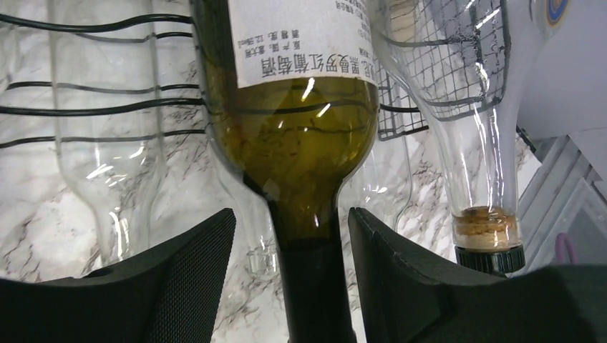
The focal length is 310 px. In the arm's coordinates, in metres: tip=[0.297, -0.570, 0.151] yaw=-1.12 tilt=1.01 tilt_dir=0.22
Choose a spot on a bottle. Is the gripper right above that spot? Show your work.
Bottle: at (285, 51)
Spot straight below the gripper: (291, 214)
Offset right in the image ≈ -0.019 m
Offset up in the image ≈ 0.052 m
Image right, in the arm's axes = (cos(yaw), sin(yaw)) = (cos(-1.12), sin(-1.12)) = (0.436, -0.900)
Image up, in the arm's axes = (-sin(yaw), cos(yaw)) = (0.900, 0.436)
Move = offset right · image right + offset up · image up = -0.019 · (0.436, -0.900) + 0.052 · (0.900, 0.436) = (0.039, 0.040) m
Goal = tip + move = (0.297, -0.570) + (0.039, 0.040) = (0.336, -0.530) m
Length of the move = √(0.039² + 0.040²) = 0.056 m
Lined up (within 0.02 m)? 0.056 ≥ 0.02, so no
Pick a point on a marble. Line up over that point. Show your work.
Marble: at (49, 251)
Spot straight below the gripper: (291, 214)
Offset right in the image ≈ -0.138 m
Offset up in the image ≈ -0.029 m
Image right, in the arm's axes = (cos(yaw), sin(yaw)) = (cos(-1.12), sin(-1.12)) = (0.436, -0.900)
Image up, in the arm's axes = (-sin(yaw), cos(yaw)) = (0.900, 0.436)
Move = offset right · image right + offset up · image up = -0.138 · (0.436, -0.900) + (-0.029) · (0.900, 0.436) = (-0.086, 0.112) m
Goal = tip + move = (0.297, -0.570) + (-0.086, 0.112) = (0.211, -0.458) m
Length of the move = √((-0.086)² + 0.112²) = 0.141 m
Lined up to begin with (within 0.02 m)? 0.141 ≥ 0.02, so no
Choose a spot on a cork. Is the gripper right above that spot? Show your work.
Cork: at (485, 228)
Spot straight below the gripper: (291, 214)
Offset right in the image ≈ 0.079 m
Offset up in the image ≈ -0.006 m
Image right, in the arm's axes = (cos(yaw), sin(yaw)) = (cos(-1.12), sin(-1.12)) = (0.436, -0.900)
Image up, in the arm's axes = (-sin(yaw), cos(yaw)) = (0.900, 0.436)
Move = offset right · image right + offset up · image up = 0.079 · (0.436, -0.900) + (-0.006) · (0.900, 0.436) = (0.029, -0.074) m
Goal = tip + move = (0.297, -0.570) + (0.029, -0.074) = (0.326, -0.644) m
Length of the move = √(0.029² + (-0.074)²) = 0.079 m
Lined up (within 0.02 m)? 0.079 ≥ 0.02, so no
